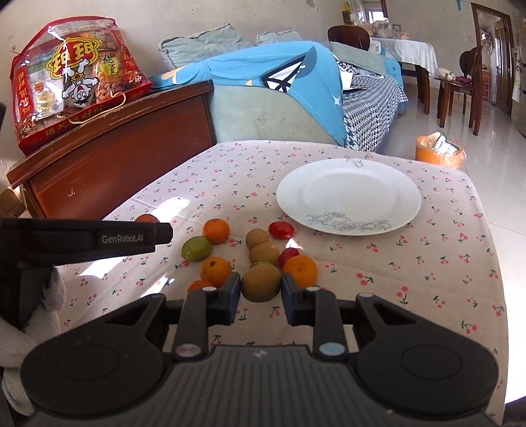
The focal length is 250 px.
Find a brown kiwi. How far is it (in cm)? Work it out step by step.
Pixel: (262, 280)
Edge pixels: (261, 263), (261, 302)
Size in pixels = 302 - 263 = 39 px
True size ≈ 2.2 cm
Distance = focal length × true size / size in pixels = 250 × 2.2 / 39 = 14.1 cm
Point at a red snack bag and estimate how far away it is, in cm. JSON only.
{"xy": [77, 70], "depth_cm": 38.9}
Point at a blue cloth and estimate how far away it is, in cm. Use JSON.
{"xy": [304, 70], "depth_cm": 40.4}
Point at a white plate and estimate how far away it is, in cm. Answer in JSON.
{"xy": [335, 196], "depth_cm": 33.4}
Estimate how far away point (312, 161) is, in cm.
44.9
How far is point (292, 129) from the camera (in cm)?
49.7
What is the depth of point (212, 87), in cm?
53.7
